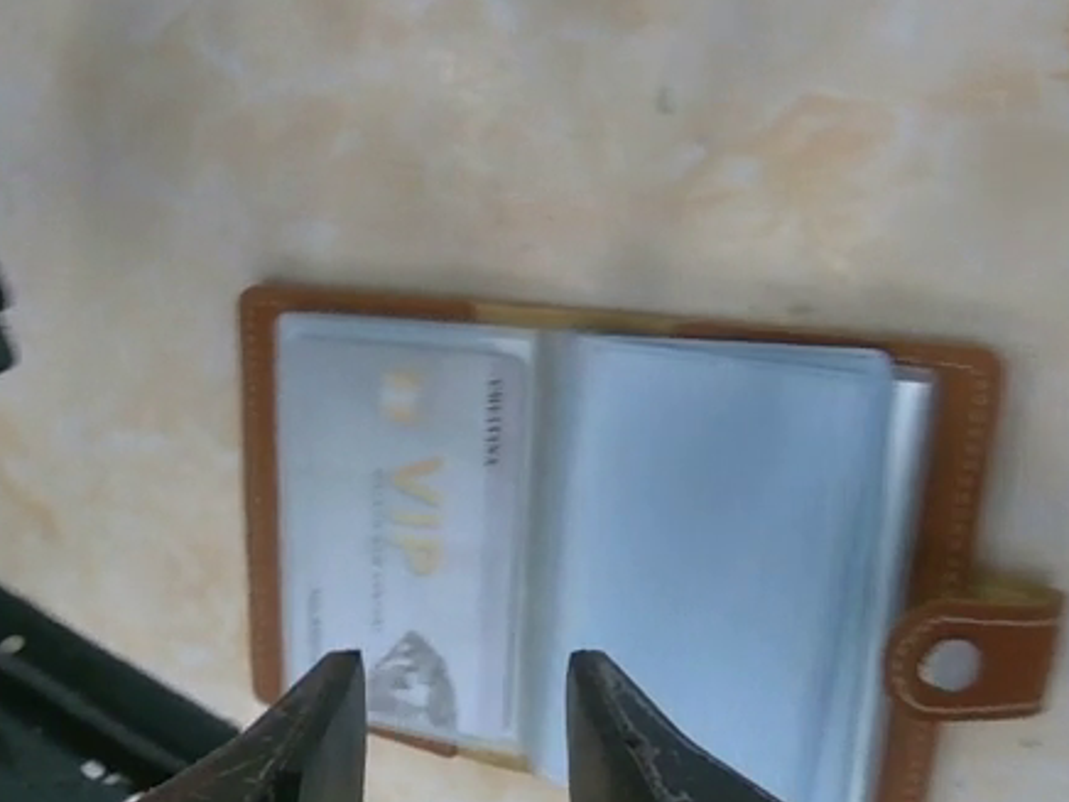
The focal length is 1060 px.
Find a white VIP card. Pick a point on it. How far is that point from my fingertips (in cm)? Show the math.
Where the fingertips would meet: pixel (465, 669), depth ≈ 14.9 cm
White VIP card: pixel (403, 393), depth ≈ 22.9 cm
Ahead = object depth − fingertip depth = 22.9 − 14.9 = 8.0 cm
Right of the fingertips ≈ -1.5 cm
Down from the fingertips ≈ -4.8 cm
Total distance = √(ahead² + right² + down²) = √(8.0² + (-1.5)² + (-4.8)²) = 9.4 cm
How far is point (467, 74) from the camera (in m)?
0.211
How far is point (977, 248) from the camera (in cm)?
18.2
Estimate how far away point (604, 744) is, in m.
0.108
